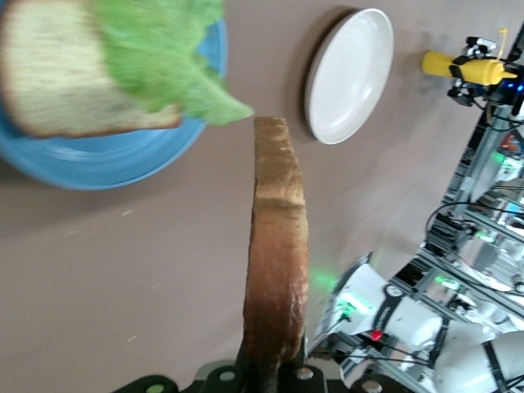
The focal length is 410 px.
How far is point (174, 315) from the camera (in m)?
0.562
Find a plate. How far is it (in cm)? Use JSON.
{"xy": [350, 70], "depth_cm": 61.8}
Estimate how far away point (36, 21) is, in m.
0.259
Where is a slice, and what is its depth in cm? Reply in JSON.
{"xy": [58, 89], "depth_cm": 28.7}
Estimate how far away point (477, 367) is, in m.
0.922
